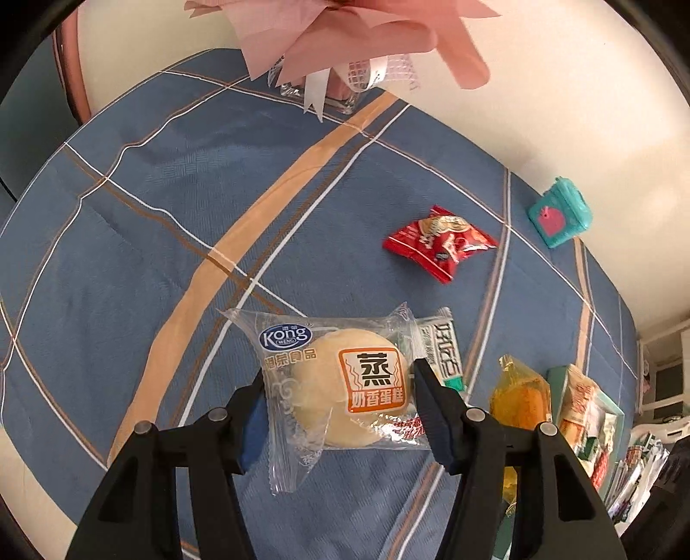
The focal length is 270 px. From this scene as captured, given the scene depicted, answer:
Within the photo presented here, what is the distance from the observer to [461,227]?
0.669 feet

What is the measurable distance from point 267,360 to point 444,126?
432 mm

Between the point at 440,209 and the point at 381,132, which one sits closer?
the point at 440,209

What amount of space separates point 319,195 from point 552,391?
1.054 feet

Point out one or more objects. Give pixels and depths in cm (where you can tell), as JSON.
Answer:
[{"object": "orange packet", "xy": [520, 396], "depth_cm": 13.7}, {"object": "clear-wrapped pale round cake", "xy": [328, 388]}]

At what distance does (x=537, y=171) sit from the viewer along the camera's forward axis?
0.328 meters

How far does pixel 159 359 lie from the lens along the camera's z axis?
150 millimetres

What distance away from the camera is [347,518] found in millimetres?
144

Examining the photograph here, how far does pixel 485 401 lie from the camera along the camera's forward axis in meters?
0.204

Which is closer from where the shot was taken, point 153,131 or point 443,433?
point 443,433

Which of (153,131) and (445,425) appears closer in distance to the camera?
(445,425)

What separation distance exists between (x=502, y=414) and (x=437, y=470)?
7.5 centimetres

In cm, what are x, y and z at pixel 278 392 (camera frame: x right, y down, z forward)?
(-2.5, 3.7, 9.5)

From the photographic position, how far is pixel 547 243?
12.11 inches

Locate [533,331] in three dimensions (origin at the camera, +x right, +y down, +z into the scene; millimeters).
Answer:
(217, 40, 244)

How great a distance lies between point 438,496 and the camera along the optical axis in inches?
6.47

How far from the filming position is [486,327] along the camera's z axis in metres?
0.229

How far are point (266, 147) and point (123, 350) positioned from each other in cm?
23.0
